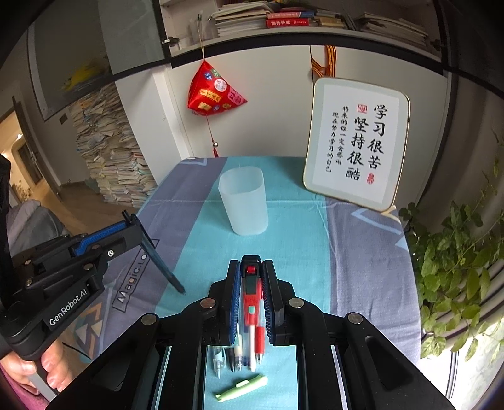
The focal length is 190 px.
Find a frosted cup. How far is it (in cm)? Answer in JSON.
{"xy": [244, 202], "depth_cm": 28.0}
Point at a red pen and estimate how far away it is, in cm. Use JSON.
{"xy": [252, 284], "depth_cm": 11.8}
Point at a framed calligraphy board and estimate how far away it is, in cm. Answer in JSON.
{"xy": [356, 145], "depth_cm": 30.8}
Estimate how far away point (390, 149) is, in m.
0.27
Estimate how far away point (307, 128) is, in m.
0.62
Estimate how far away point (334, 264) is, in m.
0.27
